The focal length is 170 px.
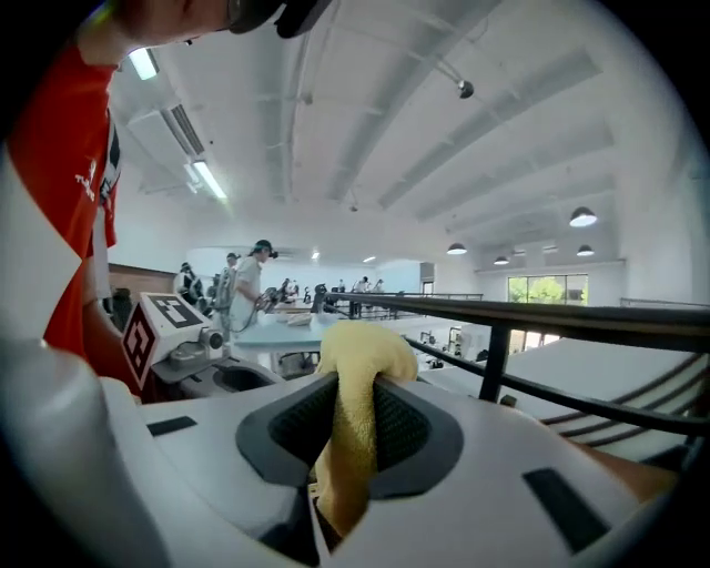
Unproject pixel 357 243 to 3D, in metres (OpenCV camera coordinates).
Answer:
(0.106, -1.274, 4.538)

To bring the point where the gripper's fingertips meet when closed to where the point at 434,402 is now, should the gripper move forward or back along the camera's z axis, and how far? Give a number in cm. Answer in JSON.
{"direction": "back", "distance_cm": 4.2}

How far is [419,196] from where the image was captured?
390.8 centimetres

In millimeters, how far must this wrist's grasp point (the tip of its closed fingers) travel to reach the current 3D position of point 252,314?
1471

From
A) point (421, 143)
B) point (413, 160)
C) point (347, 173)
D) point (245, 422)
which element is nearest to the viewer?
point (245, 422)

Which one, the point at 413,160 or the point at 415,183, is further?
the point at 415,183

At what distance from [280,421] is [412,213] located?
221.49 inches

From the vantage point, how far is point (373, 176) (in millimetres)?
3334

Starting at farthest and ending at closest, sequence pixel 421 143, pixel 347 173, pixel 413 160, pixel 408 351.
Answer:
pixel 347 173
pixel 413 160
pixel 421 143
pixel 408 351

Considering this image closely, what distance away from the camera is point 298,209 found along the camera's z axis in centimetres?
397.9

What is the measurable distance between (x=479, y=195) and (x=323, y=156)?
3730 mm

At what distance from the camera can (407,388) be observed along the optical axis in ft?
0.263

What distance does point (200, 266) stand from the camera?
3105mm

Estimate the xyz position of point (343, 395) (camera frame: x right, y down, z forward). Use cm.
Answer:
(-0.7, 6.6, 9.2)

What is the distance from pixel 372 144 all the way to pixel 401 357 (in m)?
3.363

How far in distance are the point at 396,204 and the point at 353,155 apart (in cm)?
210.2

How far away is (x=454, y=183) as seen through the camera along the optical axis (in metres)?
3.202

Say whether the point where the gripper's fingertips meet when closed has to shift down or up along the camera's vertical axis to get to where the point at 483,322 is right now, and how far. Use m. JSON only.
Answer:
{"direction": "down", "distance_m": 0.054}

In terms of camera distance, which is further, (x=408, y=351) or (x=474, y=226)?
(x=474, y=226)

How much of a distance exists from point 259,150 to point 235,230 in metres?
2.049

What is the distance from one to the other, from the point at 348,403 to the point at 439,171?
13.964ft

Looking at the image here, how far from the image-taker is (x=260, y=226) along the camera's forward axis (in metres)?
3.716

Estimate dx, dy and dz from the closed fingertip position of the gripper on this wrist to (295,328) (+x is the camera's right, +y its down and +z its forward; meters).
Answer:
(-0.439, 0.252, 1.108)

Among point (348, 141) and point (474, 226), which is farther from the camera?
point (474, 226)

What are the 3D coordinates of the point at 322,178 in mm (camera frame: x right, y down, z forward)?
(-705, -2475, 3264)

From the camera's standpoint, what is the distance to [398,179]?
135.47 inches

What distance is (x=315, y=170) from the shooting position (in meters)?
2.984
